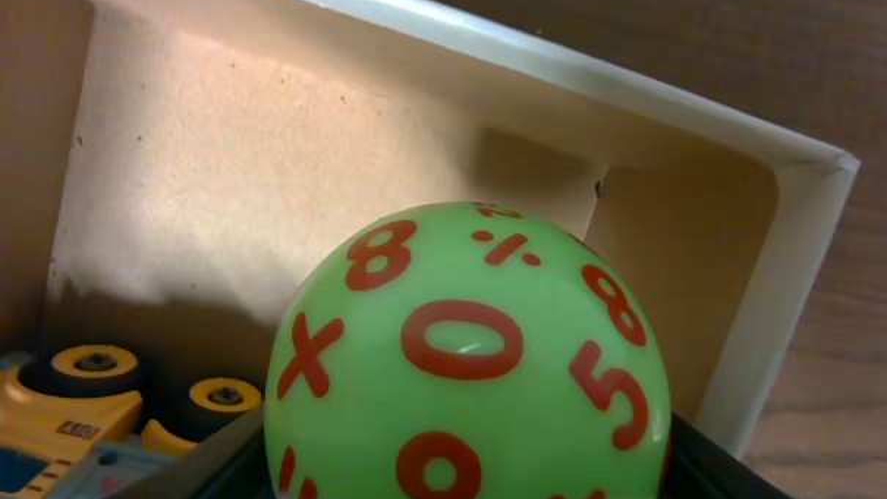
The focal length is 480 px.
[request] Does shifting the gripper rightward move it away from the container at (232,118)? Return a boolean.
[reply] True
[request] Keeping the container at (232,118) where it is, which way must the green ball be moved to reach it, right or left?
[reply] Left
[request] Does the green ball have to move farther from or closer to the camera to get to the container at (232,118)?
[reply] Farther
